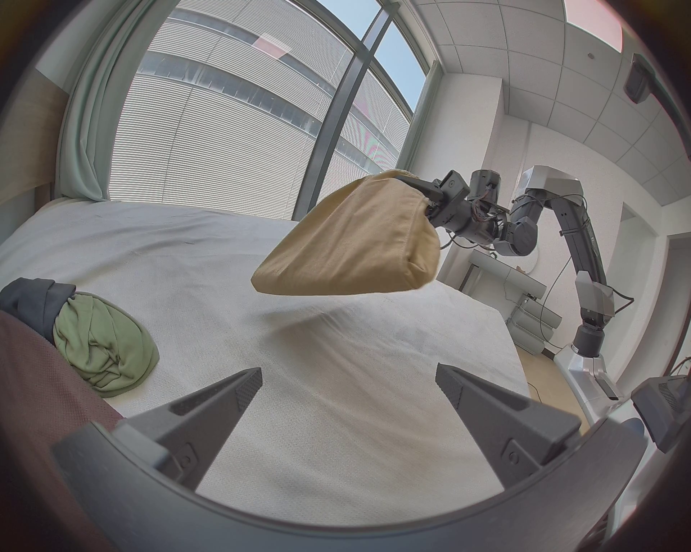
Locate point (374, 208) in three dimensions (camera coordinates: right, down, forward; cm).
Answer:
(2.9, -6.8, 18.0)

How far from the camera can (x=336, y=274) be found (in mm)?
159

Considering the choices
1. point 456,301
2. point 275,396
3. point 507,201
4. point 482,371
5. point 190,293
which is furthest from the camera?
point 507,201

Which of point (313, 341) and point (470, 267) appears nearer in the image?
point (313, 341)

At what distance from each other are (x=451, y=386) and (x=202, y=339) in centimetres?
25.6

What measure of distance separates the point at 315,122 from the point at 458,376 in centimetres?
166.1

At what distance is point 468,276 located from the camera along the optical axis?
2126 mm

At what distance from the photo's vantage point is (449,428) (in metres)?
0.181

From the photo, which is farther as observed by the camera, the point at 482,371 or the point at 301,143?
the point at 301,143

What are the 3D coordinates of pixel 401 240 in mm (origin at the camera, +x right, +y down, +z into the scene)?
(43, -27, 138)

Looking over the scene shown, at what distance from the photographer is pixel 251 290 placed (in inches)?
12.81

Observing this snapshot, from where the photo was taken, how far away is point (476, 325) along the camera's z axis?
564 millimetres

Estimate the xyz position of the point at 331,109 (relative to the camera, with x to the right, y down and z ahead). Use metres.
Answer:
(-0.106, -1.307, 1.148)

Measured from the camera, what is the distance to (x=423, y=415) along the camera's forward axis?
0.650 feet

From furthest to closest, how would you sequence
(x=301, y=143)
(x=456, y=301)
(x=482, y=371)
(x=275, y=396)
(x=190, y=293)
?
(x=301, y=143) > (x=456, y=301) > (x=482, y=371) > (x=190, y=293) > (x=275, y=396)

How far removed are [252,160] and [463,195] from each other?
1.243 meters

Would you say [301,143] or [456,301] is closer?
[456,301]

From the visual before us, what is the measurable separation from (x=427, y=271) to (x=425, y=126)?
2.511 m

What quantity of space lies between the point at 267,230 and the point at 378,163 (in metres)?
1.503

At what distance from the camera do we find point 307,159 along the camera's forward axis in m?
1.283

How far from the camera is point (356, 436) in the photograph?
155mm

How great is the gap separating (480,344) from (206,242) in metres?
0.817

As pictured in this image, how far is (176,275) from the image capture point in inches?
10.37
